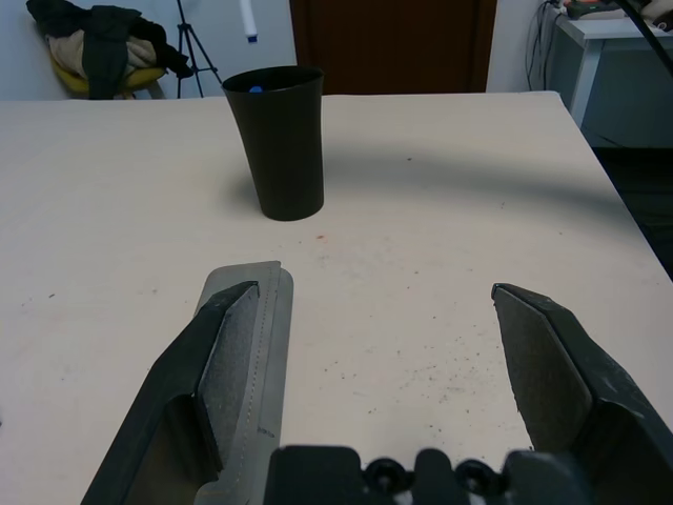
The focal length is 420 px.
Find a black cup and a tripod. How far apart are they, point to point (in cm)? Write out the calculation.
Black cup: pixel (274, 102), depth: about 29.8 cm
Tripod: pixel (185, 28), depth: about 205.4 cm
Difference across the image: about 124.4 cm
Depth difference = 205.4 - 29.8 = 175.6 cm
Distance = sqrt(difference across the image^2 + depth difference^2) = sqrt(124.4^2 + 175.6^2) = 215.2 cm
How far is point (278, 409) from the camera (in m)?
0.208
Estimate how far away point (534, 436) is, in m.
0.094
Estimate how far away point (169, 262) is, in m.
0.334
